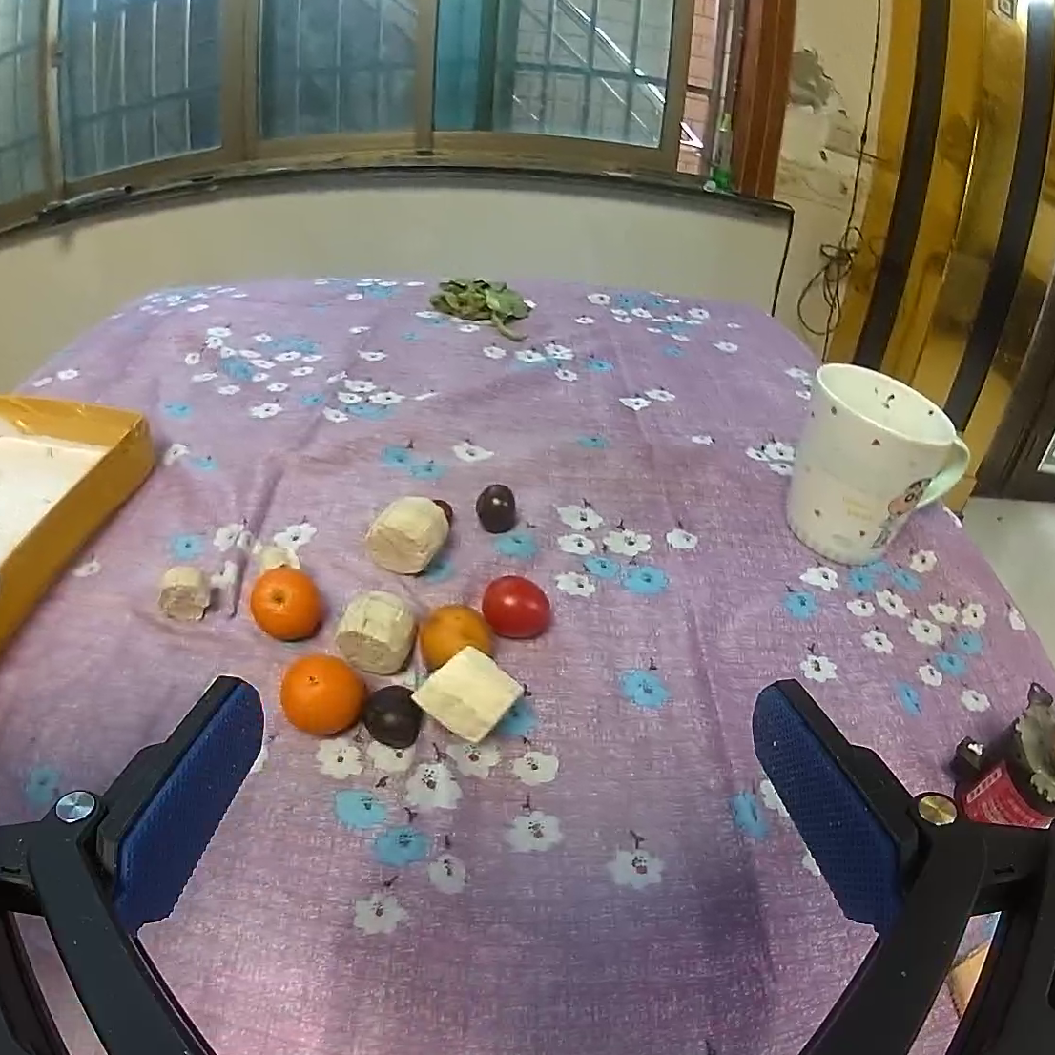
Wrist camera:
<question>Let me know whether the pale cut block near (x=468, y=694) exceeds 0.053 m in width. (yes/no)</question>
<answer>no</answer>
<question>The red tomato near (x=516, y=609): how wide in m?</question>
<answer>The breadth of the red tomato near (x=516, y=609) is about 0.032 m.</answer>
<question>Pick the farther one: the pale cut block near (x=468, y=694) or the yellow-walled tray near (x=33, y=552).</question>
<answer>Between the pale cut block near (x=468, y=694) and the yellow-walled tray near (x=33, y=552), the greater distance from the camera belongs to the yellow-walled tray.</answer>
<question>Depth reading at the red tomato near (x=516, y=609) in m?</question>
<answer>The range from the camera to the red tomato near (x=516, y=609) is 0.271 m.</answer>
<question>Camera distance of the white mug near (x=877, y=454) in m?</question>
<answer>Relative to the camera, the white mug near (x=877, y=454) sits at a depth of 0.280 m.</answer>
